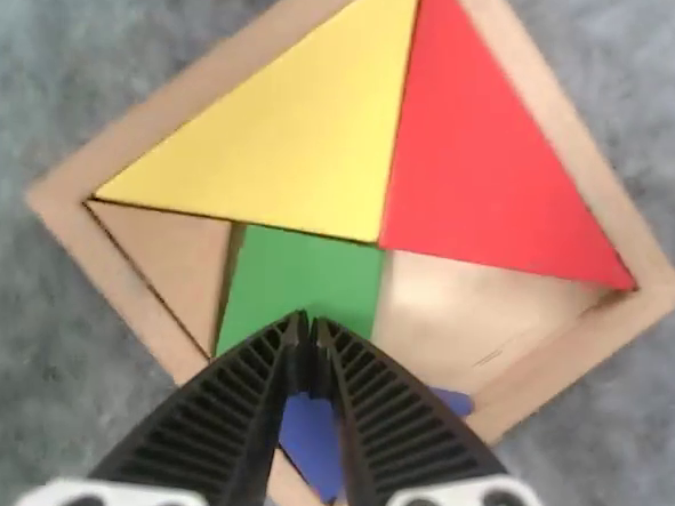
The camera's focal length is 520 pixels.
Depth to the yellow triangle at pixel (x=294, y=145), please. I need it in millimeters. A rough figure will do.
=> 126 mm
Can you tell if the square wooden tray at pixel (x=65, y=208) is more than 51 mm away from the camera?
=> Yes
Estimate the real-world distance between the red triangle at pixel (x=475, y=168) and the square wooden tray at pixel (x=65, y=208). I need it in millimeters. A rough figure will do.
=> 101 mm
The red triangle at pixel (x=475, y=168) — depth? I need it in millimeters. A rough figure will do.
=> 131 mm
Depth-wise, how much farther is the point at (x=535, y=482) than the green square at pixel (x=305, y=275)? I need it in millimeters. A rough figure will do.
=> 24 mm
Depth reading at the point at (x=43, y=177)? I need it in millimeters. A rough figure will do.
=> 132 mm
